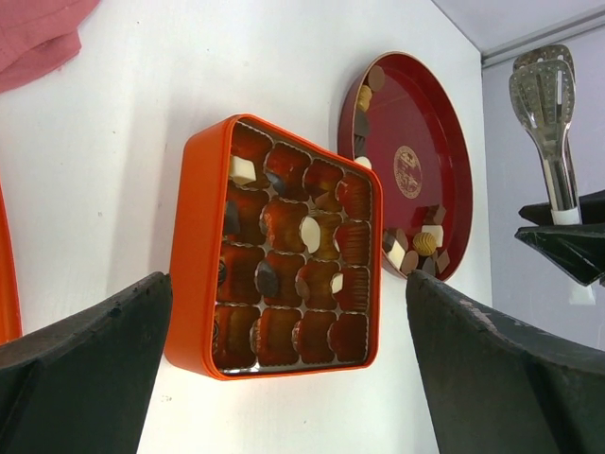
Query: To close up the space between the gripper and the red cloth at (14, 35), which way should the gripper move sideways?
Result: Left
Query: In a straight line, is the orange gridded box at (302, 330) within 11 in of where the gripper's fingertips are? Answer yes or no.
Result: Yes
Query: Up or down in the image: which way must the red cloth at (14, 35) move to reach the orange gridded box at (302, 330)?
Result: Down
